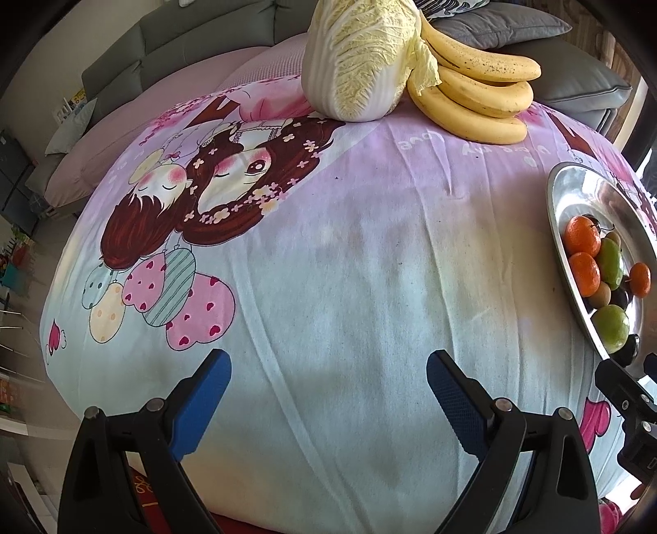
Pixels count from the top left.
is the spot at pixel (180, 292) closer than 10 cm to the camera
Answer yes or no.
No

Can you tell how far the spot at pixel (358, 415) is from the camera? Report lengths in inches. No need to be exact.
Roughly 5 in

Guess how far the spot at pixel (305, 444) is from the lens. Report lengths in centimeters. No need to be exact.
Roughly 13 cm

